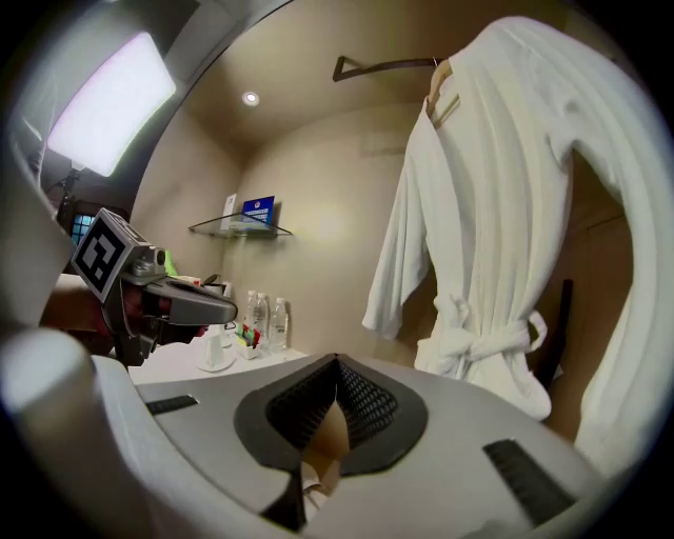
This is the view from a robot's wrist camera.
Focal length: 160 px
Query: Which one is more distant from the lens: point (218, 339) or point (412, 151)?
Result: point (218, 339)
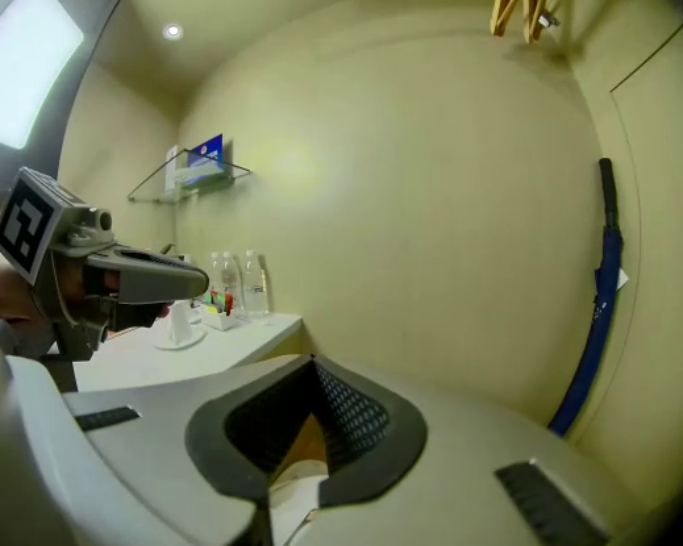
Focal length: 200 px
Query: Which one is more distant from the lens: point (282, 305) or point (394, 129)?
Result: point (282, 305)
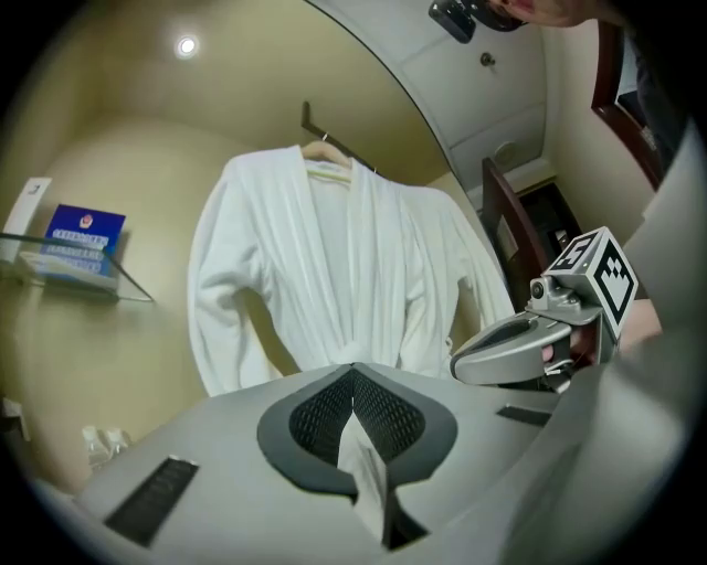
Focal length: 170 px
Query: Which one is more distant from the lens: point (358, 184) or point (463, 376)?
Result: point (358, 184)
